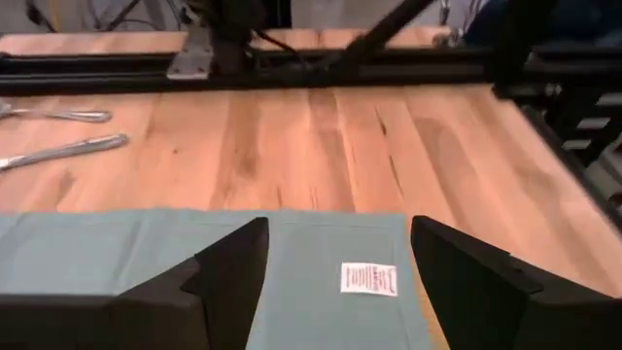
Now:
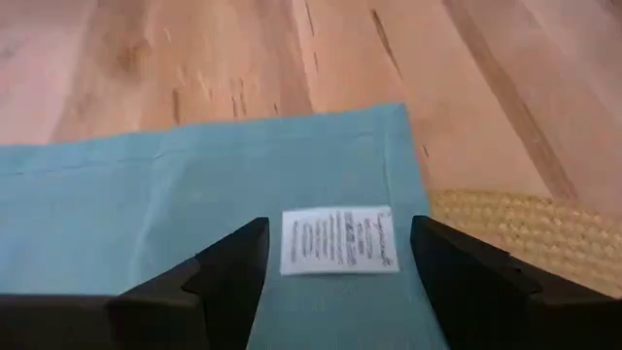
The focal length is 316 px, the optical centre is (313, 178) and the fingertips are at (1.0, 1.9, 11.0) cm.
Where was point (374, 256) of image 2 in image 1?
[386, 288]
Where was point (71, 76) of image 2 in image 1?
[215, 170]
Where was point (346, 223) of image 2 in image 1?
[373, 270]
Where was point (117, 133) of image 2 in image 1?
[245, 208]
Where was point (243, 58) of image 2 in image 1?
[315, 174]
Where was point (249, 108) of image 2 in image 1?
[320, 205]
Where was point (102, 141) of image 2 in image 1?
[238, 211]
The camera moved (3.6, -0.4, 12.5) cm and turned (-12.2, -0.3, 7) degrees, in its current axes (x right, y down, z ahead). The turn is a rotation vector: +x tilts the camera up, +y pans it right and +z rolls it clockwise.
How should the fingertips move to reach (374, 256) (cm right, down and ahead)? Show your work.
Same point in image 1: (386, 288)
Lens distortion: small
Corrected for the turn = (386, 288) rotated by (12.2, 0.3, -7) degrees = (393, 208)
Disparity in y = 208 - 256 = -48 px
Pixels from centre = 208 - 178 = 30 px
Depth = (focal length * move down - pixels from centre * move ahead) / disparity = (316 * (-0.4) - 30 * 12.5) / (-48) = (-126.4 - 375) / (-48) = -501.4 / (-48) = 10.4 cm
Right of the camera = (x - centre x) * depth / focal length = (374 - 313) * 10.4 / 316 = 2.0 cm
Down from the camera = (y - centre y) * depth / focal length = (256 - 178) * 10.4 / 316 = 2.6 cm
From the fingertips = (right, down, depth) - fingertips = (2.0, 2.6, 10.4) - (1.0, 1.9, 11.0) = (1.0, 0.7, -0.6) cm
Between the fingers? yes
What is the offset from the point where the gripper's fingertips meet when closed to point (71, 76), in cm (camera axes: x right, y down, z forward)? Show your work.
Same point in image 1: (215, 170)
Lens distortion: small
Corrected for the turn = (215, 170) rotated by (12.2, 0.3, -7) degrees = (210, 114)
Disparity in x = 210 - 71 = 139 px
Pixels from centre = 210 - 313 = -103 px
Depth = (focal length * move right - pixels from centre * move ahead) / disparity = (316 * 3.6 - (-103) * 12.5) / 139 = (1137.6 - (-1287.5)) / 139 = 2425.1 / 139 = 17.4 cm
Right of the camera ~ -13.5 cm
Down from the camera ~ -5.7 cm
From the fingertips = (right, down, depth) - fingertips = (-13.5, -5.7, 17.4) - (1.0, 1.9, 11.0) = (-14.5, -7.6, 6.4) cm
Between the fingers? no
